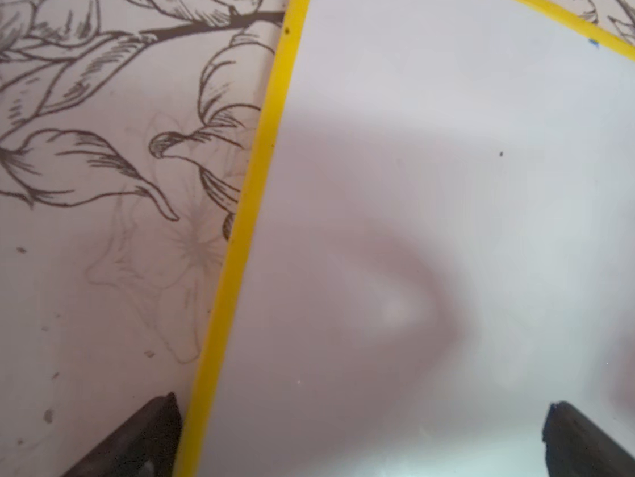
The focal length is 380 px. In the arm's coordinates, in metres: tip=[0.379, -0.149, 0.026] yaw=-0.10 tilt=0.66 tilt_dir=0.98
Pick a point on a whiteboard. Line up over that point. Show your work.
Whiteboard: at (489, 240)
Going straight down, the gripper lands at: (344, 398)
Offset right in the image ≈ 0.050 m
Offset up in the image ≈ 0.042 m
Image right, in the arm's axes = (cos(yaw), sin(yaw)) = (cos(-0.10), sin(-0.10)) = (0.995, -0.100)
Image up, in the arm's axes = (-sin(yaw), cos(yaw)) = (0.100, 0.995)
Move = offset right × image right + offset up × image up = 0.050 × (0.995, -0.100) + 0.042 × (0.100, 0.995) = (0.054, 0.037) m
Goal = tip + move = (0.379, -0.149) + (0.054, 0.037) = (0.433, -0.112) m
Length of the move = √(0.054² + 0.037²) = 0.065 m
Lined up before the move (within 0.02 m)? 0.065 ≥ 0.02, so no
